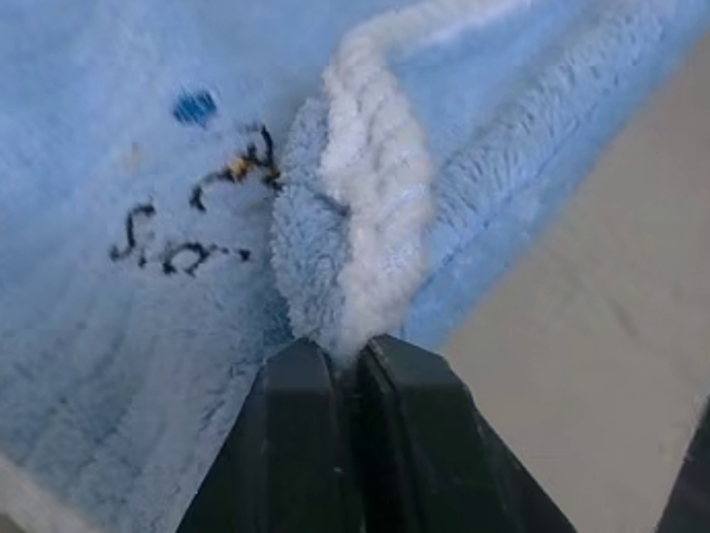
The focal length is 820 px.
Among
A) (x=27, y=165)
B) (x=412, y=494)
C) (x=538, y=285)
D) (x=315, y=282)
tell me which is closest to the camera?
(x=412, y=494)

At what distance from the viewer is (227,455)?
7.1 centimetres

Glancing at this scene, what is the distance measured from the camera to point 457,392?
0.080m

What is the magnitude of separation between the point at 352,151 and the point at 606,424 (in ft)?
0.344

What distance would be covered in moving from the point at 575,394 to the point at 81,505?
0.381 feet

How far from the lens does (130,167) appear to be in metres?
0.147

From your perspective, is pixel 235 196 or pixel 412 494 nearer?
pixel 412 494

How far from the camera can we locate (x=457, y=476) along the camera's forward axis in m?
0.070

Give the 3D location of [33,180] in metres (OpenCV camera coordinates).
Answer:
(-0.057, -0.015, 0.139)

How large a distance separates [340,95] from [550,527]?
0.070m

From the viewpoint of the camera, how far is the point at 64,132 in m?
0.147

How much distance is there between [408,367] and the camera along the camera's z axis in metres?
0.085

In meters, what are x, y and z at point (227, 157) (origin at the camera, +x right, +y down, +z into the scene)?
(-0.024, -0.020, 0.152)

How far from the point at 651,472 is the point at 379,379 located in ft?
0.394

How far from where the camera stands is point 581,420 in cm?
18.1

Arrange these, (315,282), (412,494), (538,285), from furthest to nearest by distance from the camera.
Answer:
(538,285)
(315,282)
(412,494)

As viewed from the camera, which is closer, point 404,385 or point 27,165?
point 404,385

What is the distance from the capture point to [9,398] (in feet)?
0.366

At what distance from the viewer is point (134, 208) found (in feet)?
0.467

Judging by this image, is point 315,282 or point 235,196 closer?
point 315,282

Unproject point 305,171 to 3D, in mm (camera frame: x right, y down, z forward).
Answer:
(-7, -13, 111)

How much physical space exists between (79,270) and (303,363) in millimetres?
62

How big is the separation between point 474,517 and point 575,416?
121 mm
